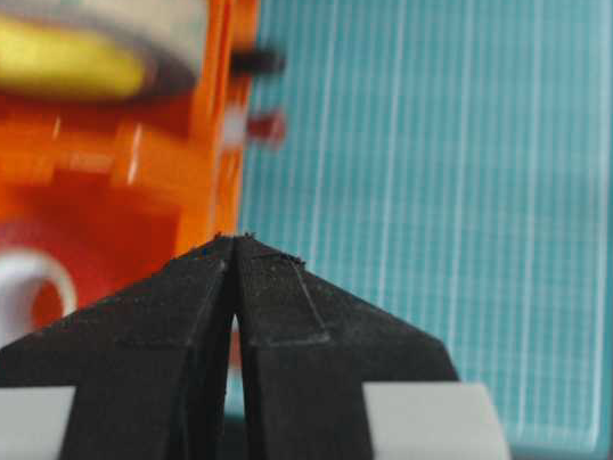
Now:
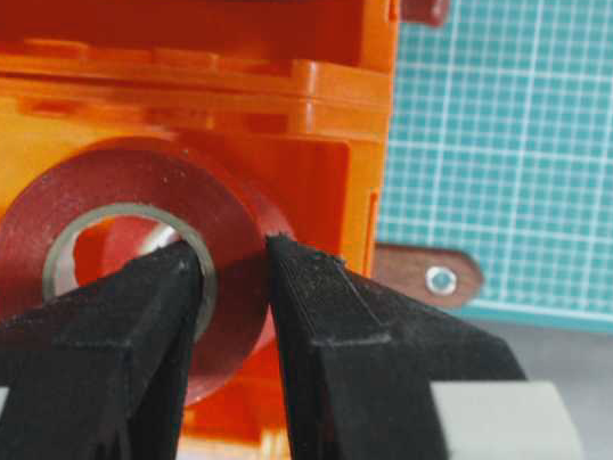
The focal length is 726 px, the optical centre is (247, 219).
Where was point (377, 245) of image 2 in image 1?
hidden
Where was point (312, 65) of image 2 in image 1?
[136, 130]
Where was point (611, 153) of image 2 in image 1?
[460, 282]
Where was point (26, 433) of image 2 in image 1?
on the gripper
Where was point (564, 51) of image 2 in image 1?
[413, 193]
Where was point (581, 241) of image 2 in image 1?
hidden
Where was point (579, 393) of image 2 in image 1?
out of view
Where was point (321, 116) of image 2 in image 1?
[144, 173]
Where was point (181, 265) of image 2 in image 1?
on the gripper
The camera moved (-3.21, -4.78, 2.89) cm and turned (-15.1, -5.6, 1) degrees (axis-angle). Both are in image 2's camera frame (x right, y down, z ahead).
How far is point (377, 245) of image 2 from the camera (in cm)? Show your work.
Same point in image 1: hidden, so can't triangulate
Estimated depth ~ 31.0 cm
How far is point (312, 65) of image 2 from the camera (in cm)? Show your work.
Same point in image 1: (136, 130)
Lens distortion: small
Without the rotation = (136, 130) rotated by (15.1, 5.6, -1) degrees = (200, -72)
Parallax in y = -72 - 65 = -137 px
Pixels from centre = -72 - 219 = -291 px
Depth = (focal length * move down - pixels from centre * move ahead) / parallax = (726 * (-4.78) - (-291) * 2.89) / (-137) = (-3470.28 - (-840.99)) / (-137) = -2629.29 / (-137) = 19.2 cm
